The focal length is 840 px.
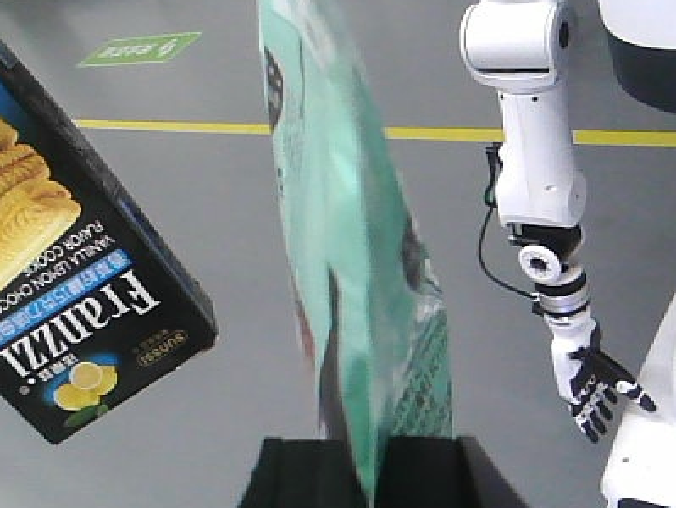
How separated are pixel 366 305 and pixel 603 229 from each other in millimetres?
1768

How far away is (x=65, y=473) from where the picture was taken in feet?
5.99

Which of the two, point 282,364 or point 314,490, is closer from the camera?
point 314,490

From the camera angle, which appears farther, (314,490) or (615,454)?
(615,454)

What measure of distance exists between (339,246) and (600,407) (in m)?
1.02

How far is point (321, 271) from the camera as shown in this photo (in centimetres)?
11.0

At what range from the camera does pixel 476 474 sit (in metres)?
0.10

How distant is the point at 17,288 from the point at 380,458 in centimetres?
27.0

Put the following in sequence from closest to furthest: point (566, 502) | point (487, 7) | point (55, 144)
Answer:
point (55, 144) < point (487, 7) < point (566, 502)

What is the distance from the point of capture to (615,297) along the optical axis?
5.255ft

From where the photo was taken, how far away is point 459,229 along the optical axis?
1975mm

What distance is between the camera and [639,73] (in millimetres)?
648

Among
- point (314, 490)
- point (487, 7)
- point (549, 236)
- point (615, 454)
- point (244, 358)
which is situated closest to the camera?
point (314, 490)

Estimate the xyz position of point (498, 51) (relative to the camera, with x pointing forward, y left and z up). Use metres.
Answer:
(0.782, -0.150, 0.189)

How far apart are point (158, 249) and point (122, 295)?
2.4cm

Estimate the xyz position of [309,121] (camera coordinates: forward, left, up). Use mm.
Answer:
(112, 4, 18)

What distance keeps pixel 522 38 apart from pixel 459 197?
1.33m

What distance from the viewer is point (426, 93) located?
8.544 feet

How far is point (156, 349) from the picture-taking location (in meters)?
0.36

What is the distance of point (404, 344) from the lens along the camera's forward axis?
109mm

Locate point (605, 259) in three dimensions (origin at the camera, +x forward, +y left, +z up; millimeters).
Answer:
(1700, -548, -12)

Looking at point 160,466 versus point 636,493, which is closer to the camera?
point 636,493

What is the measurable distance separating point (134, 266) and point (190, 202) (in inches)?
91.66
